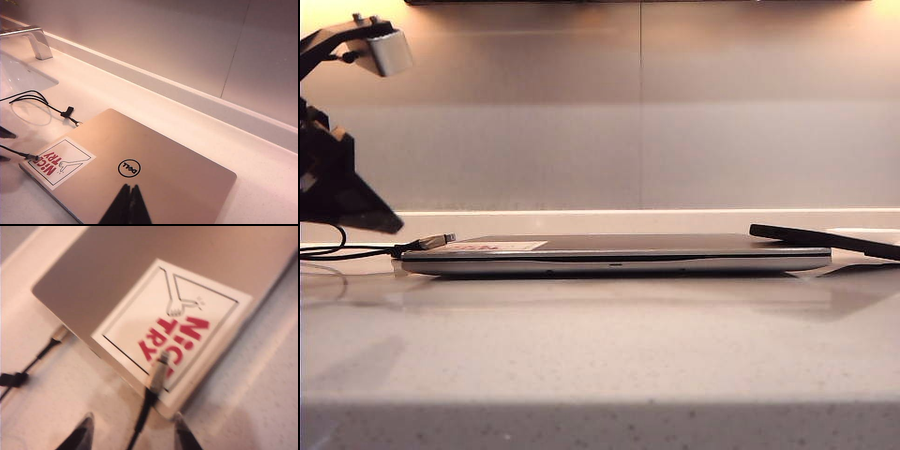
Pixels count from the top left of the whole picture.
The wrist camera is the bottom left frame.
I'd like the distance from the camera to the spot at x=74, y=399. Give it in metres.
Close to 0.184 m.
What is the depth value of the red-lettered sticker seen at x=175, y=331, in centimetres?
The red-lettered sticker seen at x=175, y=331 sits about 15.1 cm away.
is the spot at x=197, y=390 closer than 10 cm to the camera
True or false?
False
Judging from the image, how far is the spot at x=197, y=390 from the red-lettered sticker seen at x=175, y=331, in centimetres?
I get 4.4 cm.
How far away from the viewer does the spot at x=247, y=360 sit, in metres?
It's 0.144 m away.
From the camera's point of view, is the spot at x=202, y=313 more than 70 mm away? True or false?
True
